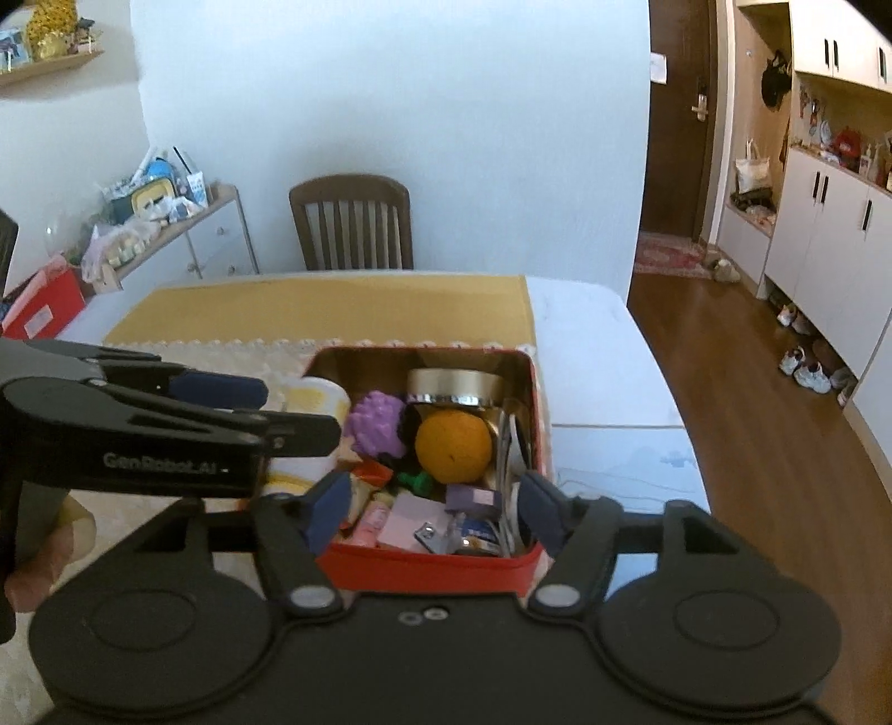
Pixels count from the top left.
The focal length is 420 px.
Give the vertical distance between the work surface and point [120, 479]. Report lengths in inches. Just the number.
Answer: 7.5
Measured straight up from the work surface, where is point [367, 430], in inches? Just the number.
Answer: 1.9
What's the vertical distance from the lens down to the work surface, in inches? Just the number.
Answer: 10.4
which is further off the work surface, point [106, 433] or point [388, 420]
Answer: point [106, 433]
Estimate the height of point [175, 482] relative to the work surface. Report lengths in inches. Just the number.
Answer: 7.2
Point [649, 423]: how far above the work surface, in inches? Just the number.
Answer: 0.0
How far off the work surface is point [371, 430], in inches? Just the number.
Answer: 1.9
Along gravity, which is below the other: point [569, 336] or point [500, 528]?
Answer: point [569, 336]
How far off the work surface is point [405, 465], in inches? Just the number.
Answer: 0.8
